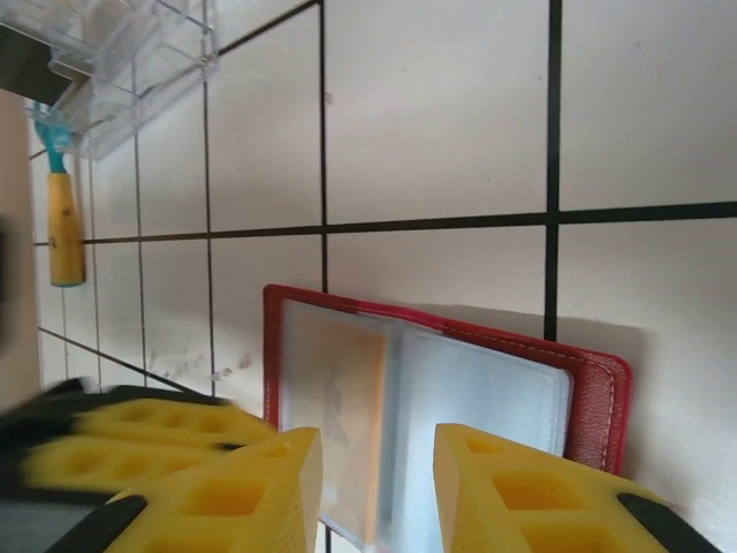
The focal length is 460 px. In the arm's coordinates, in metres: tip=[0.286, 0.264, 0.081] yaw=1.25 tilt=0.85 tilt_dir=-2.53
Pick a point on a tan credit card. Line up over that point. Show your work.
Tan credit card: pixel (347, 403)
Spot straight below the gripper: (507, 393)
Gap right in the picture ≈ -0.069 m
Gap up in the picture ≈ -0.014 m
Picture right, in the arm's axes = (cos(yaw), sin(yaw)) = (cos(1.25), sin(1.25)) = (0.315, 0.949)
Picture up, in the arm's axes = (-sin(yaw), cos(yaw)) = (-0.949, 0.315)
Move = gap right × picture right + gap up × picture up = -0.069 × (0.315, 0.949) + (-0.014) × (-0.949, 0.315) = (-0.008, -0.070) m
Goal = tip + move = (0.286, 0.264) + (-0.008, -0.070) = (0.278, 0.194) m
Distance to move = √((-0.008)² + (-0.070)²) = 0.070 m
Lined up to begin with (within 0.02 m)? 0.070 ≥ 0.02, so no
